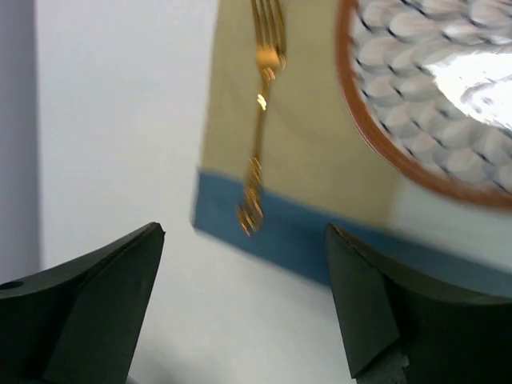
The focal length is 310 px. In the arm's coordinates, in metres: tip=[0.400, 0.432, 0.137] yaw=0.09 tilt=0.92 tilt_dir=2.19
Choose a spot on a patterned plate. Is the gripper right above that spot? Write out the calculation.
Patterned plate: pixel (426, 64)
Where the gripper would land: (329, 203)
Error right in the image ≈ 0.062 m
Error up in the image ≈ 0.094 m
Image right, in the arm's axes = (cos(yaw), sin(yaw)) = (cos(0.09), sin(0.09)) = (0.996, 0.090)
Image up, in the arm's axes = (-sin(yaw), cos(yaw)) = (-0.090, 0.996)
Move = error right × image right + error up × image up = 0.062 × (0.996, 0.090) + 0.094 × (-0.090, 0.996) = (0.053, 0.099) m
Goal = tip + move = (0.400, 0.432) + (0.053, 0.099) = (0.453, 0.531) m
Distance to move = √(0.053² + 0.099²) = 0.112 m
Lined up (within 0.02 m)? 0.112 ≥ 0.02, so no
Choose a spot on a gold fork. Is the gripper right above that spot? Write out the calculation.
Gold fork: pixel (269, 24)
Where the gripper would land: (329, 203)
Error right in the image ≈ -0.052 m
Error up in the image ≈ 0.140 m
Image right, in the arm's axes = (cos(yaw), sin(yaw)) = (cos(0.09), sin(0.09)) = (0.996, 0.090)
Image up, in the arm's axes = (-sin(yaw), cos(yaw)) = (-0.090, 0.996)
Move = error right × image right + error up × image up = -0.052 × (0.996, 0.090) + 0.140 × (-0.090, 0.996) = (-0.064, 0.135) m
Goal = tip + move = (0.400, 0.432) + (-0.064, 0.135) = (0.336, 0.567) m
Distance to move = √((-0.064)² + 0.135²) = 0.149 m
Lined up (within 0.02 m)? 0.149 ≥ 0.02, so no
